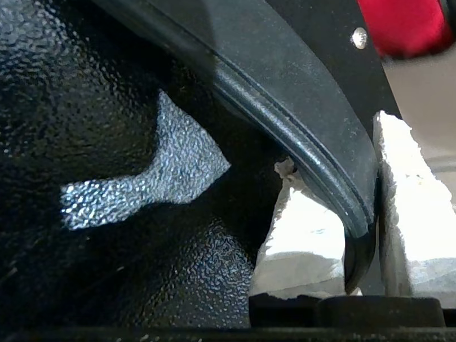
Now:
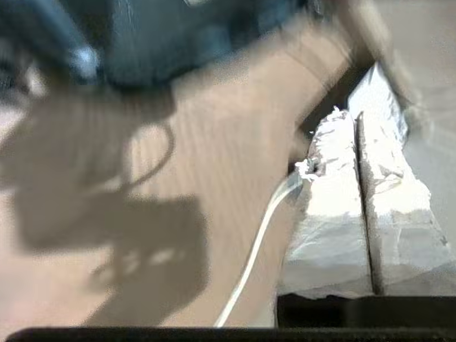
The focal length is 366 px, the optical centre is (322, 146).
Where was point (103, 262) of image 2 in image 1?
out of view
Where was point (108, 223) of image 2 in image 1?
out of view
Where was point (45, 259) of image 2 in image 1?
out of view
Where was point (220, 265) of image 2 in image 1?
out of view
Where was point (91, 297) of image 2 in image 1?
out of view
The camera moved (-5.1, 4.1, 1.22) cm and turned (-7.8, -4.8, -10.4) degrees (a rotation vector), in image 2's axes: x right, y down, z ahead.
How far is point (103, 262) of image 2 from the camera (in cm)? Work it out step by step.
In image 1: out of view, so can't triangulate
Estimated depth ≈ 43.9 cm
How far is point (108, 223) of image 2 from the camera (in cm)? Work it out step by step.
In image 1: out of view, so can't triangulate
Estimated depth ≈ 42.8 cm
